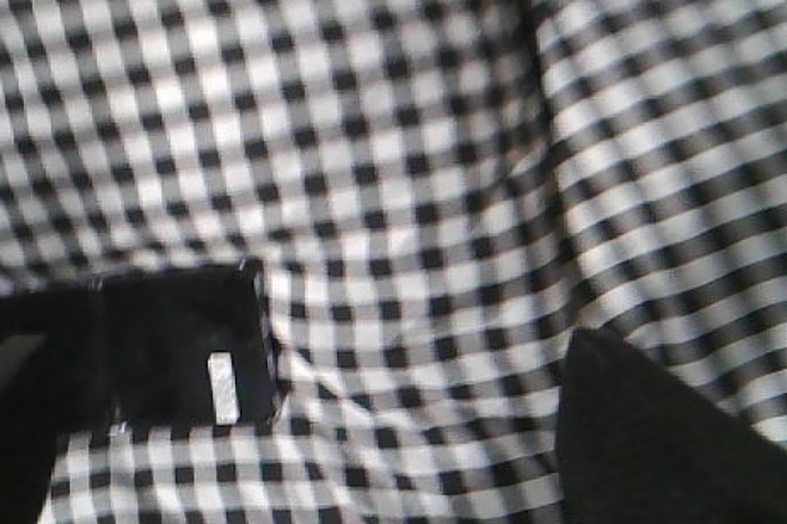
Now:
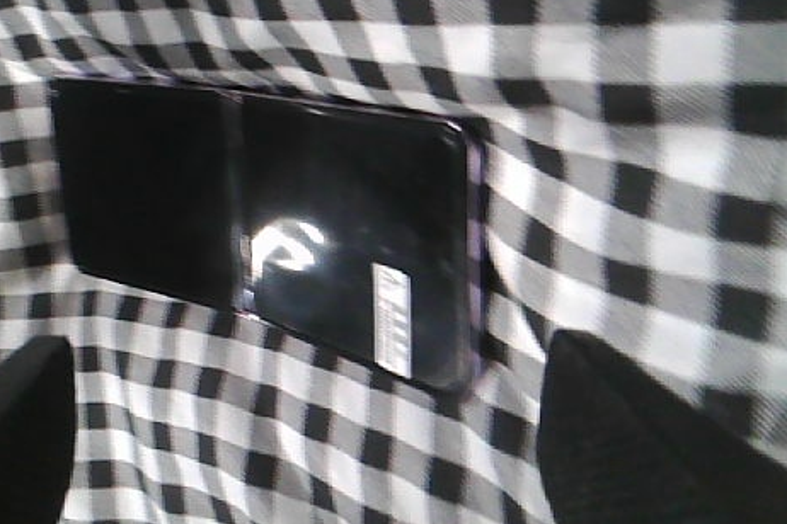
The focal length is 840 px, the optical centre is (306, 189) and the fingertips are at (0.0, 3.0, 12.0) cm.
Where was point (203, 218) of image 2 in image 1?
[78, 370]
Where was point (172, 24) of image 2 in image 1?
[60, 245]
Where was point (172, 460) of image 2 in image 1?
out of view
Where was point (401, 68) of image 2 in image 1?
[215, 239]
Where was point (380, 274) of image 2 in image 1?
[212, 366]
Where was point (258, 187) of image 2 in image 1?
[119, 337]
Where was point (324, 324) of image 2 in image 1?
[178, 406]
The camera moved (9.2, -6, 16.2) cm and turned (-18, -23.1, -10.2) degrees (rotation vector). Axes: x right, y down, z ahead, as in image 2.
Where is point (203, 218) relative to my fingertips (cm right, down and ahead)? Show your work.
Same point in image 1: (78, 370)
Lens distortion: small
With the camera's turn undone = (78, 370) rotated by (18, 23.1, 10.2) degrees = (421, 88)
Disparity in x = 421 − 203 = 218 px
Pixels from centre = 421 − 306 = 115 px
Depth = (focal length × move right − pixels from centre × move ahead) / disparity = (840 × 9.2 − 115 × 16.2) / 218 = (7728 − 1863) / 218 = 5865 / 218 = 26.9 cm
Right of the camera = (x − centre x) × depth / focal length = (203 − 306) × 26.9 / 840 = -3.3 cm
Down from the camera = (y − centre y) × depth / focal length = (218 − 189) × 26.9 / 840 = 0.9 cm
From the fingertips = (right, down, depth) − fingertips = (-3.3, 0.9, 26.9) − (0.0, 3.0, 12.0) = (-3.3, -2.1, 14.9) cm
Between the fingers? no
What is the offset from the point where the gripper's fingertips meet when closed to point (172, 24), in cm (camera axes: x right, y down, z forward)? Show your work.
Same point in image 1: (60, 245)
Lens distortion: small
With the camera's turn undone = (60, 245) rotated by (18, 23.1, 10.2) degrees = (423, -37)
Disparity in x = 423 − 172 = 251 px
Pixels from centre = 423 − 306 = 117 px
Depth = (focal length × move right − pixels from centre × move ahead) / disparity = (840 × 9.2 − 117 × 16.2) / 251 = (7728 − 1895.4) / 251 = 5832.6 / 251 = 23.2 cm
Right of the camera = (x − centre x) × depth / focal length = (172 − 306) × 23.2 / 840 = -3.7 cm
Down from the camera = (y − centre y) × depth / focal length = (24 − 189) × 23.2 / 840 = -4.6 cm
From the fingertips = (right, down, depth) − fingertips = (-3.7, -4.6, 23.2) − (0.0, 3.0, 12.0) = (-3.7, -7.6, 11.2) cm
Between the fingers? no
